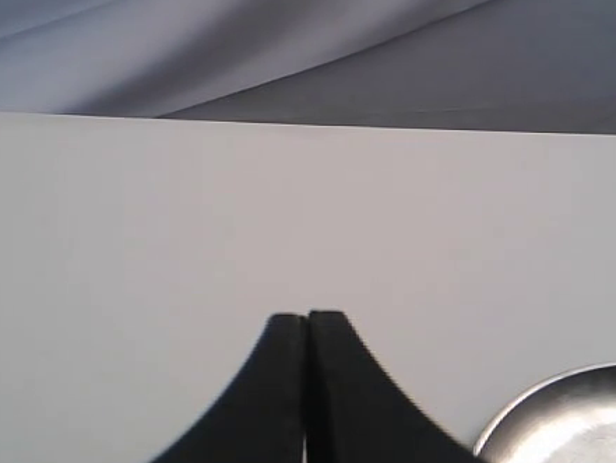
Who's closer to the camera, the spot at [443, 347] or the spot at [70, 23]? The spot at [443, 347].
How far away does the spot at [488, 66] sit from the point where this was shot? 105.7 cm.
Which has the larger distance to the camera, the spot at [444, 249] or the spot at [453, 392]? The spot at [444, 249].
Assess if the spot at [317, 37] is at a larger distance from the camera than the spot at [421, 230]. Yes.
